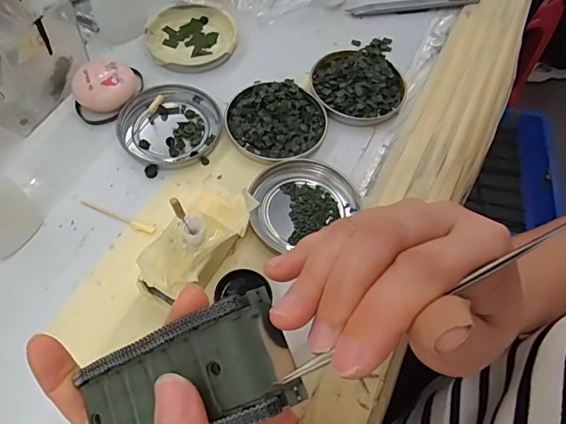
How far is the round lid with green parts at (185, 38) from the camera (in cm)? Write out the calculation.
Opposite edges: (144, 38), (238, 38)
Actual size ≈ 8.4 cm
Size in the image = 238 - 144 = 94 px
Focal length ≈ 440 px
Distance = focal length * actual size / size in the image = 440 * 8.4 / 94 = 39.3 cm
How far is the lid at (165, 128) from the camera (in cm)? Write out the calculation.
Opposite edges: (116, 126), (223, 126)
Actual size ≈ 8.5 cm
Size in the image = 223 - 116 = 107 px
Distance = focal length * actual size / size in the image = 440 * 8.5 / 107 = 35.0 cm
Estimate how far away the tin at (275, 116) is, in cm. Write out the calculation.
Opposite edges: (225, 119), (326, 119)
Actual size ≈ 7.9 cm
Size in the image = 326 - 225 = 101 px
Distance = focal length * actual size / size in the image = 440 * 7.9 / 101 = 34.4 cm
